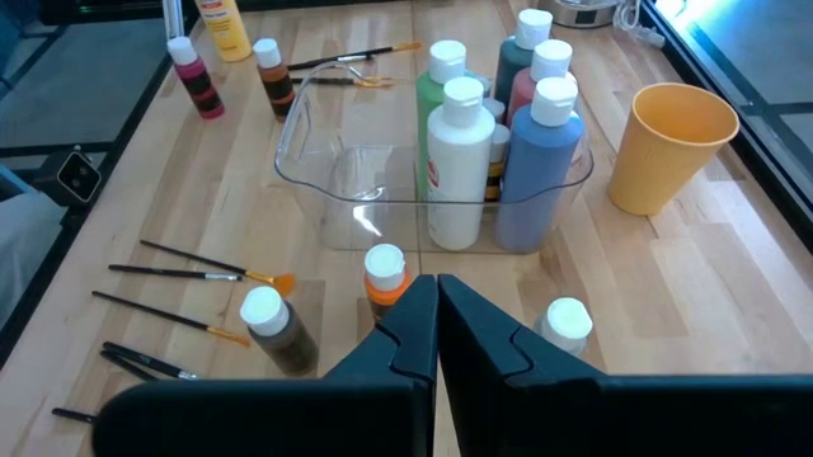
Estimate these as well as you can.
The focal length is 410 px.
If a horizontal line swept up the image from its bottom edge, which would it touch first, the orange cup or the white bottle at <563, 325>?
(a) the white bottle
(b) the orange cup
a
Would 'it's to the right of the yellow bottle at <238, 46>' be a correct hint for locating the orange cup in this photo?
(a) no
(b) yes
b
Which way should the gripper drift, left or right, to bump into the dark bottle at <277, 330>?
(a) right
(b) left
b
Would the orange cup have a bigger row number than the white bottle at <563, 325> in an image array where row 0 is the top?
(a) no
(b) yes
a
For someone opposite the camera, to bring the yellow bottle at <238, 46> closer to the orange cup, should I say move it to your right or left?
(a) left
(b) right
a
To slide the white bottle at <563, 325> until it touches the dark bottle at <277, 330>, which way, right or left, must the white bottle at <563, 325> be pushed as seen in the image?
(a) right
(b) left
b
